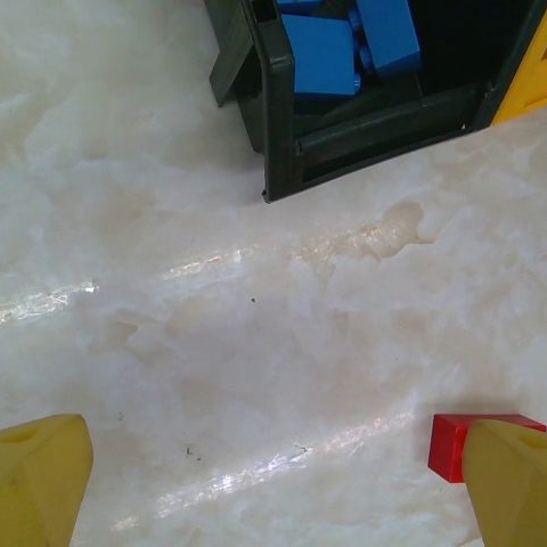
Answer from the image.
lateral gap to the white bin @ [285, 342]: white bin not visible
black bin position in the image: [373, 137]
